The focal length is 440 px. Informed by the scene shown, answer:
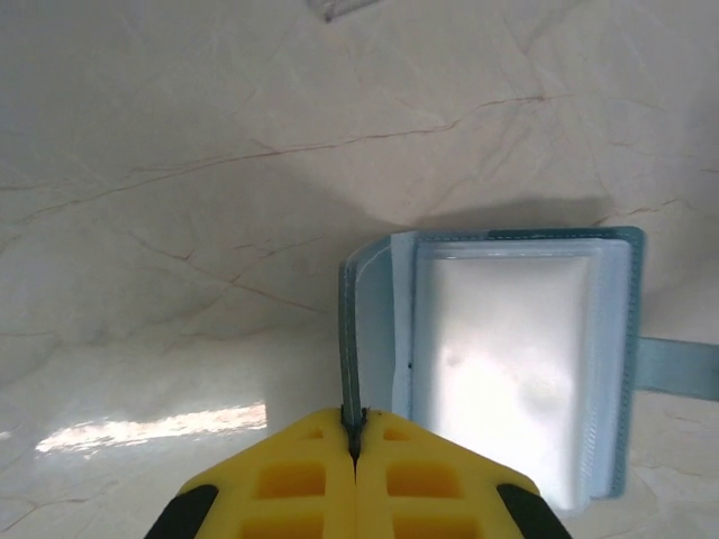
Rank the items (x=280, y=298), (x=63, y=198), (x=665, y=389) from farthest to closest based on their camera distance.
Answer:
(x=665, y=389) → (x=280, y=298) → (x=63, y=198)

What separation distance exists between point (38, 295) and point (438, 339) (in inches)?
4.49

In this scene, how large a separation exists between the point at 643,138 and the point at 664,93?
0.77 inches

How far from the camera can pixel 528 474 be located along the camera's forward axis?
0.493 feet

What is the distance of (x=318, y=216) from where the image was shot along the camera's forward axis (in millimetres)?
135

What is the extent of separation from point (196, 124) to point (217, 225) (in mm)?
28

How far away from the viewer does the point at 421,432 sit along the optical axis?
0.078 metres

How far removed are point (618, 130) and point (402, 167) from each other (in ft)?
0.302

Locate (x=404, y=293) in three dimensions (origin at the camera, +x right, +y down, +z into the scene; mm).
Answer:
(17, 7, 142)

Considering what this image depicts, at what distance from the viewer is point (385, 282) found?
139 millimetres

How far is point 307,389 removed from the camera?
0.470 ft

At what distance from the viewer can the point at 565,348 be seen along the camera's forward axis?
14.4 centimetres

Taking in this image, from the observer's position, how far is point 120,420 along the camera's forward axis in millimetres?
126

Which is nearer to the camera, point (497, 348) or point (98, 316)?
point (98, 316)

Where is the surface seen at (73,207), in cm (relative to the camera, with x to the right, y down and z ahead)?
(-7.3, -1.7, 11.4)

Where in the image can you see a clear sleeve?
(507, 359)

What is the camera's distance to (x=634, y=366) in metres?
0.153

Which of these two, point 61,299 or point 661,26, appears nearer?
point 61,299
